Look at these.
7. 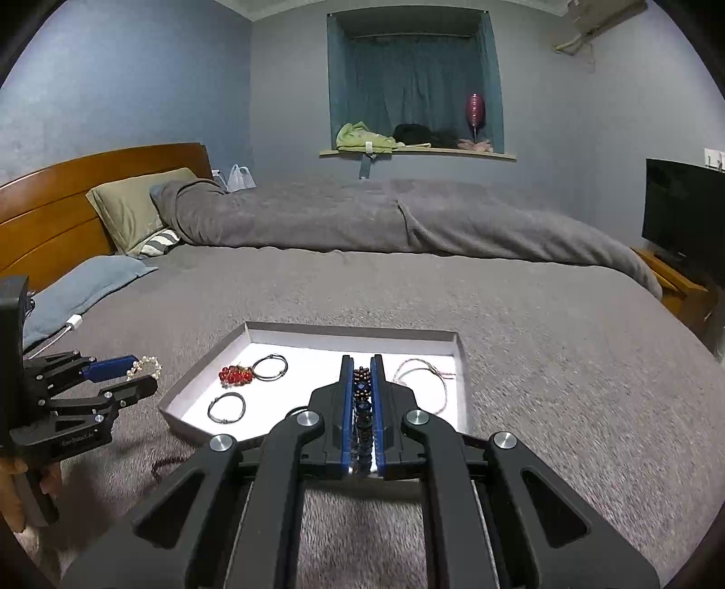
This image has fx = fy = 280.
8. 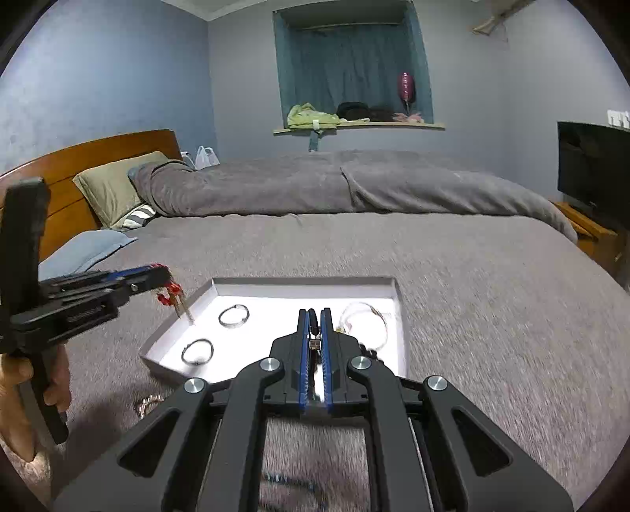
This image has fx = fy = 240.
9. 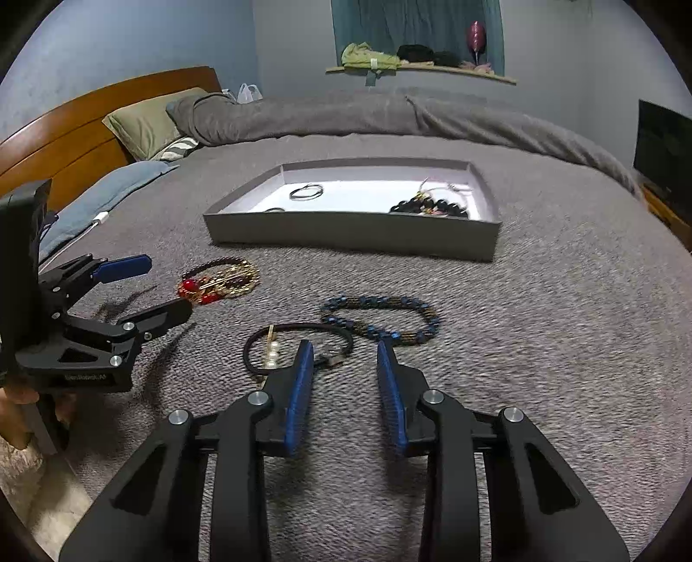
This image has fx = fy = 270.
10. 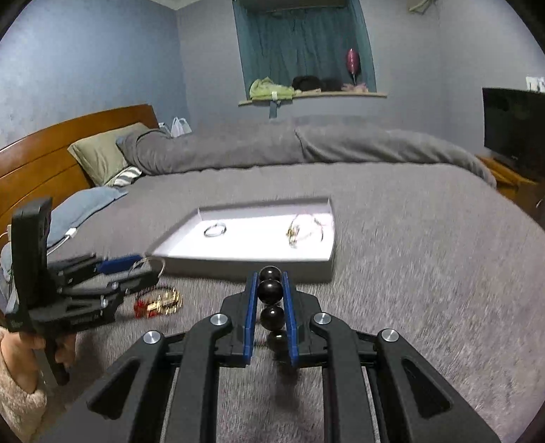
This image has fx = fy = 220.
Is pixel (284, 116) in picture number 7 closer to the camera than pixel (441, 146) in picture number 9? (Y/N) N
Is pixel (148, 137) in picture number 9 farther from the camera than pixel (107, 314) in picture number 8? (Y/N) Y
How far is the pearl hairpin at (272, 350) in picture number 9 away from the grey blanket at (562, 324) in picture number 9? 0.18 m
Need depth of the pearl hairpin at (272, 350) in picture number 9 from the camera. 0.14 m
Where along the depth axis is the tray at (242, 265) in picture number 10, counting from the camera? 0.26 m
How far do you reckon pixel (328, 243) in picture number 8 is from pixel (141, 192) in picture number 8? 1.06 m
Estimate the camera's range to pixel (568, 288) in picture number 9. 0.15 m
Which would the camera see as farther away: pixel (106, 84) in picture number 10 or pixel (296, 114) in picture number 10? pixel (296, 114) in picture number 10
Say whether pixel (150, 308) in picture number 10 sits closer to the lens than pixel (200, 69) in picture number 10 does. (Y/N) Y
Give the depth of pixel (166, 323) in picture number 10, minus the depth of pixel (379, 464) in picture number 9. 0.12 m
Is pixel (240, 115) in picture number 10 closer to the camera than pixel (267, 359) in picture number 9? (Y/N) N
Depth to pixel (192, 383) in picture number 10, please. 0.04 m
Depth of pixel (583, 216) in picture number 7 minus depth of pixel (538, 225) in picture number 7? 1.16 m
